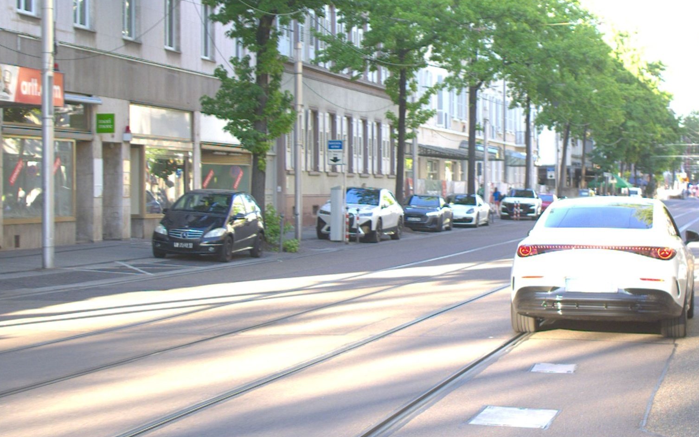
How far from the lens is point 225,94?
50.0m

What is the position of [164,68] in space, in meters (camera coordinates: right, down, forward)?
(-5.24, -4.21, 44.83)

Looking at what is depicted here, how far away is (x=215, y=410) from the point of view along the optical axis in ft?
36.2

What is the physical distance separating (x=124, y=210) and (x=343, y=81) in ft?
75.7

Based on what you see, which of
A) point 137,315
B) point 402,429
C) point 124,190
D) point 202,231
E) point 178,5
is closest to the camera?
point 402,429

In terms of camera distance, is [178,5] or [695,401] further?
[178,5]

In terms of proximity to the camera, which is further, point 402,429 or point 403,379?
point 403,379

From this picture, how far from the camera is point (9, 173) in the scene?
35388 mm

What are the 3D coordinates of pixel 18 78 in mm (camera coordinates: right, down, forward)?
(-6646, -2798, 31815)

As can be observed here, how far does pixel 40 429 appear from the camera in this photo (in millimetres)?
10058

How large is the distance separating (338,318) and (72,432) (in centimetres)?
948

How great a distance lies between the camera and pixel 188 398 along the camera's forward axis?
11.5 m

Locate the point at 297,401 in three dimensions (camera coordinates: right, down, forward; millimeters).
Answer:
(-372, 1310, 11421)

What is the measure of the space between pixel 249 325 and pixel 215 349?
3.10 metres

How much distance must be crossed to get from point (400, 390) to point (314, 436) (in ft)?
8.36

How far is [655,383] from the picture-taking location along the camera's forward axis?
42.5 feet

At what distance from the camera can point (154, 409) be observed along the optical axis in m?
11.0

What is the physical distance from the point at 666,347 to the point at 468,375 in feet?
11.1

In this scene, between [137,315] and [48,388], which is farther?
[137,315]

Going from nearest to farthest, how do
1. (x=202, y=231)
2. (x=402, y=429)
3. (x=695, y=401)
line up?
(x=402, y=429) → (x=695, y=401) → (x=202, y=231)

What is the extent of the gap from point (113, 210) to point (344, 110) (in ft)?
81.2

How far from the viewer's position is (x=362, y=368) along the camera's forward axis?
13.7 metres

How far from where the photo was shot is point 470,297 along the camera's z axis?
22.8 m
